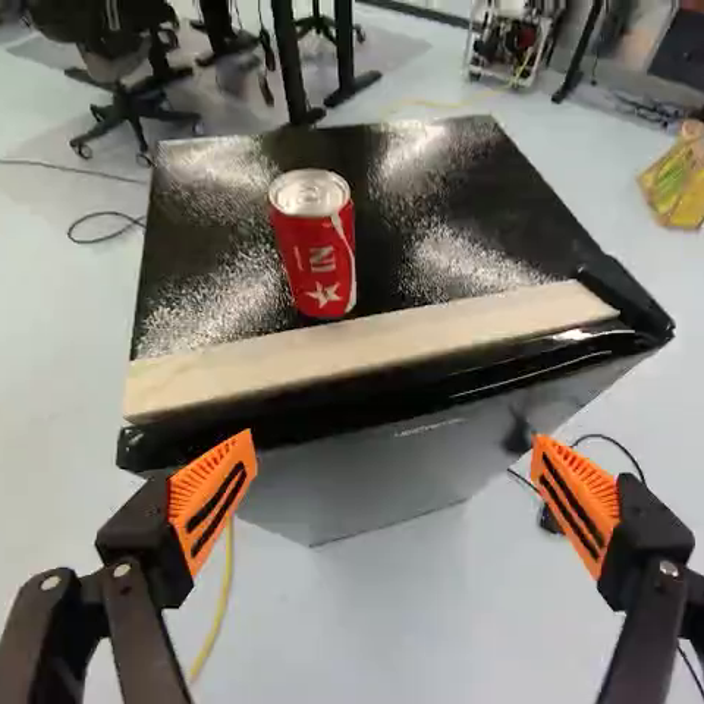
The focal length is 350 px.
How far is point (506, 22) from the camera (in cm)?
215.2
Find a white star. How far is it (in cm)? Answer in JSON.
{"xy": [324, 294], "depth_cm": 29.3}
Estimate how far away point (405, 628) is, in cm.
84.3
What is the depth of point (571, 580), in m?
0.928
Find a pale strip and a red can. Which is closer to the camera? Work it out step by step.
Pale strip: at (266, 365), depth ≈ 28.4 cm
Red can: at (311, 198), depth ≈ 24.0 cm
Compare the depths: 24.0 < 28.4
Closer to the camera: red can
